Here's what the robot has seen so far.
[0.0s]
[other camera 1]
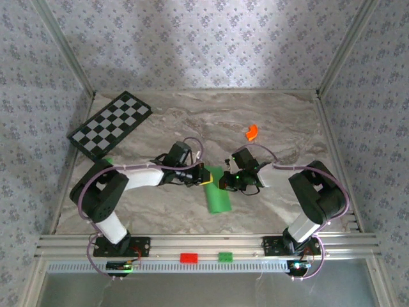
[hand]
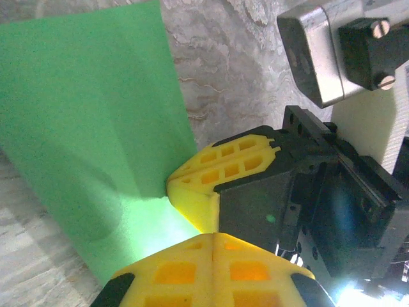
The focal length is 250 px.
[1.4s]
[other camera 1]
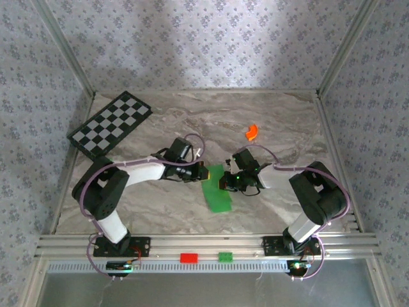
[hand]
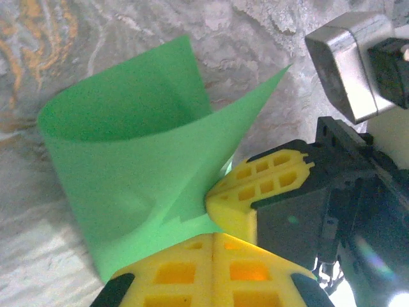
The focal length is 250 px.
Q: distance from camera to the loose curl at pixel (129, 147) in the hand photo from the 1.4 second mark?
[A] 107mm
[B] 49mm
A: A
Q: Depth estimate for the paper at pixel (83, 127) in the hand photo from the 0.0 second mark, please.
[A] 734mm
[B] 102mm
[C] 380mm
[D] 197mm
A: B
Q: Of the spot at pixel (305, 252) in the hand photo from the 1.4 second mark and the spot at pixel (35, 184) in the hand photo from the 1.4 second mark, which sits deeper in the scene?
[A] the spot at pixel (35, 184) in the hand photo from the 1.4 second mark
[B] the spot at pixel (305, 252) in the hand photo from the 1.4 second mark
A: B
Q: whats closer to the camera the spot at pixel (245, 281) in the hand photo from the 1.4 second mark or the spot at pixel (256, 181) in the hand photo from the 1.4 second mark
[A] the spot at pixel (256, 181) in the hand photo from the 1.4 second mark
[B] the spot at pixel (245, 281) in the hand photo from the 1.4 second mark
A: B
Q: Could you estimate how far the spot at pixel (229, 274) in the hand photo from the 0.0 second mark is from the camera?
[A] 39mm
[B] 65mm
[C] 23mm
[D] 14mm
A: B
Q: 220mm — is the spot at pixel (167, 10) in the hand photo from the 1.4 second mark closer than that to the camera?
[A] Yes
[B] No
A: A
